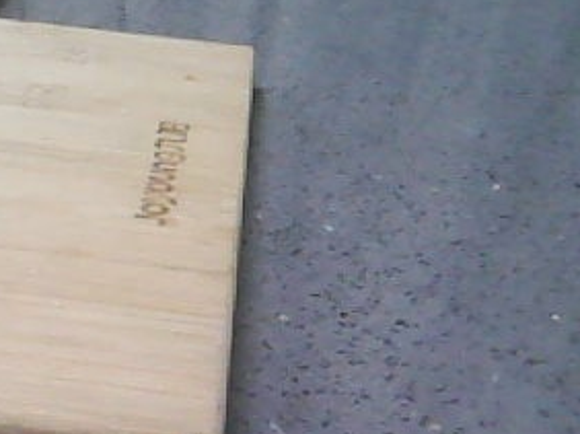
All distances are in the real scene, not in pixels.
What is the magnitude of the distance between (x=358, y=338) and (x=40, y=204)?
0.09 metres

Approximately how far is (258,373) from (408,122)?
0.612 feet

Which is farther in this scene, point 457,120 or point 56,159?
point 457,120

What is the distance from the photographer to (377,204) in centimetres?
33.9

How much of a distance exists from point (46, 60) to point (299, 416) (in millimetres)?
190

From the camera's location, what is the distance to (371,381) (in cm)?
25.0

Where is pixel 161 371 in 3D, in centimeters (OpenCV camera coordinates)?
(-2.7, 3.3, 21.4)

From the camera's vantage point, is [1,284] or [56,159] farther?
[56,159]

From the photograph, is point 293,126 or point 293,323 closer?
point 293,323

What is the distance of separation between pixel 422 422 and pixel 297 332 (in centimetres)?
4.2

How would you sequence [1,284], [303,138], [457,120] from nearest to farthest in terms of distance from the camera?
[1,284], [303,138], [457,120]

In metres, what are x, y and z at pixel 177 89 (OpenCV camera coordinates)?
(-0.039, -0.045, 0.358)

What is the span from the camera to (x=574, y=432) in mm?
245

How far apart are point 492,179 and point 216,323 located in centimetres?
16.5

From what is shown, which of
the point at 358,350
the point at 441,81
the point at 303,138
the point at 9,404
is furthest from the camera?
the point at 441,81

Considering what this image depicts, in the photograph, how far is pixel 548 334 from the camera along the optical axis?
283 mm

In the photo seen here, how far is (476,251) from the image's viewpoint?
0.32m

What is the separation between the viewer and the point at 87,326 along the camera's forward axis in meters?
0.22

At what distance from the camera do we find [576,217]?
353mm

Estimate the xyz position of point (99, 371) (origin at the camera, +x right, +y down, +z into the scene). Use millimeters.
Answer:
(-40, 33, 210)

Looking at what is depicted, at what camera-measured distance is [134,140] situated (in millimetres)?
315

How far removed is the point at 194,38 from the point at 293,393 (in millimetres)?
260

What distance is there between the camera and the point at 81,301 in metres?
0.23
